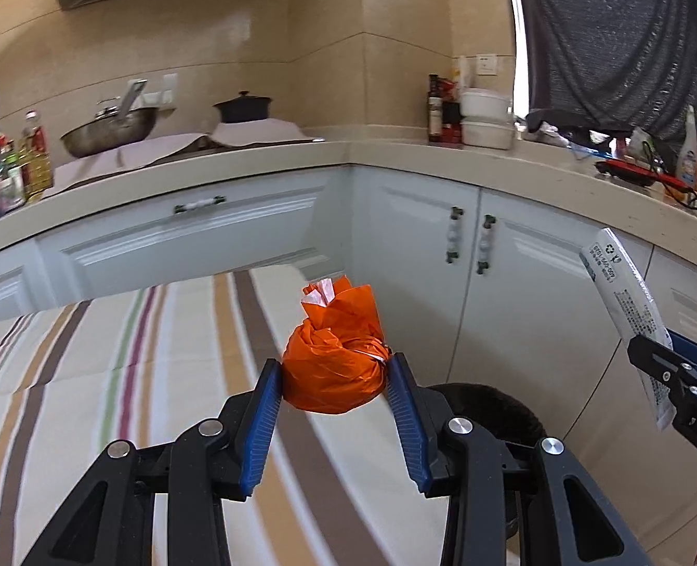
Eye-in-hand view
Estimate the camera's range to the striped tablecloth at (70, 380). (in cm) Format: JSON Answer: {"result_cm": 24.0}
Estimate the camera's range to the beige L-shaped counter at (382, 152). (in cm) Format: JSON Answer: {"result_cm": 69.6}
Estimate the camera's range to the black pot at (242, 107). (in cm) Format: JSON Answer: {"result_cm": 82.4}
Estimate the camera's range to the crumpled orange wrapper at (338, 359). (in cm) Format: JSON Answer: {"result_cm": 10.4}
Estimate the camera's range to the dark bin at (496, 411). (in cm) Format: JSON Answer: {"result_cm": 45.6}
